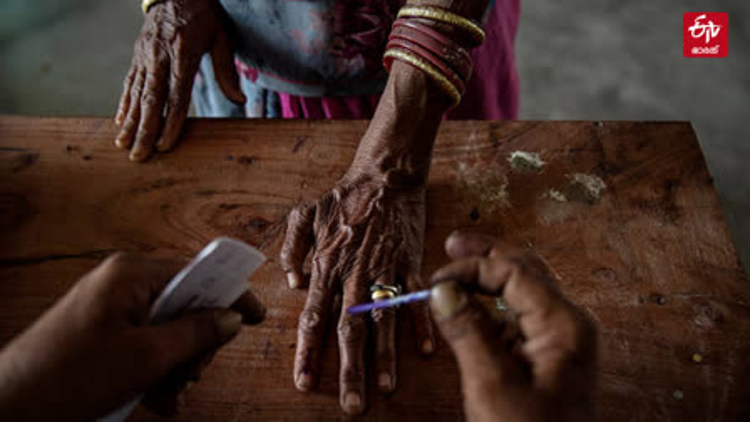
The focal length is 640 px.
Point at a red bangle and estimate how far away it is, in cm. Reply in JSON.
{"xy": [434, 46], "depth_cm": 46.1}
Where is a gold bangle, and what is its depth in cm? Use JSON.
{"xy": [444, 17], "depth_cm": 45.6}
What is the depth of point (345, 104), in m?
0.611
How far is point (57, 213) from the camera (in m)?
0.483
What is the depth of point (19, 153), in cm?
52.1
